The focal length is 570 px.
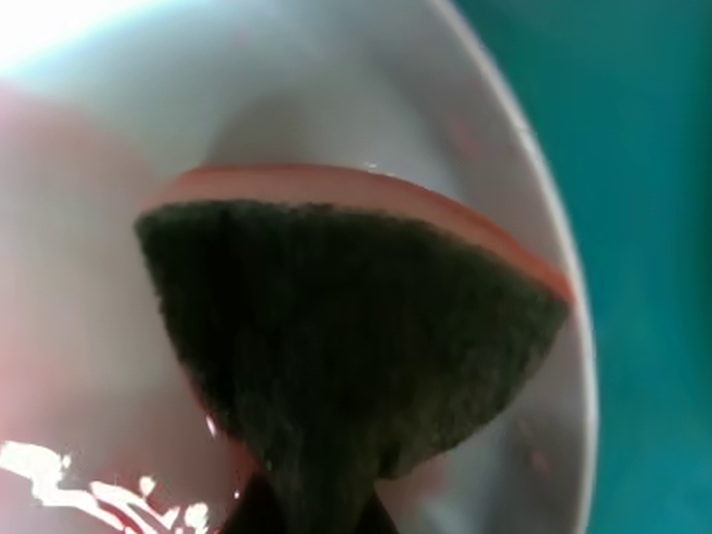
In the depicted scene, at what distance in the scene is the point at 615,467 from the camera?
0.359 ft

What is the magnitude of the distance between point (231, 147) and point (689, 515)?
10.9cm

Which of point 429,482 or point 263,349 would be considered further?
point 429,482

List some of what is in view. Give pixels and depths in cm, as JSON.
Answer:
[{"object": "sponge", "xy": [348, 333], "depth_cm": 7.3}]

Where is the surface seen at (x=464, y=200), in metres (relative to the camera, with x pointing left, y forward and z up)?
(-0.016, 0.088, 0.010)

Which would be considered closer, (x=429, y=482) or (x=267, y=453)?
(x=267, y=453)

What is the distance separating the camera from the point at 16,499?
9.4 cm

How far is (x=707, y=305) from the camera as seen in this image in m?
0.106

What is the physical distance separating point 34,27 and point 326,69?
0.045 meters

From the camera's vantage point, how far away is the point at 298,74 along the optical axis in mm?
89

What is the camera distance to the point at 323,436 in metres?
0.071

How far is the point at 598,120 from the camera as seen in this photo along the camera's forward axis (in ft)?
0.326

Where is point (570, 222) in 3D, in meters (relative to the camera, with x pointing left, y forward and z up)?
(-0.036, 0.101, 0.007)

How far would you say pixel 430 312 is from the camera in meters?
0.076

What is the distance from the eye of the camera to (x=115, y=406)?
0.094 metres

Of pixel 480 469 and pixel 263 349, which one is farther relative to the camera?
pixel 480 469

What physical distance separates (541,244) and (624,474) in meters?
0.053

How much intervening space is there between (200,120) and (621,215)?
0.073 metres
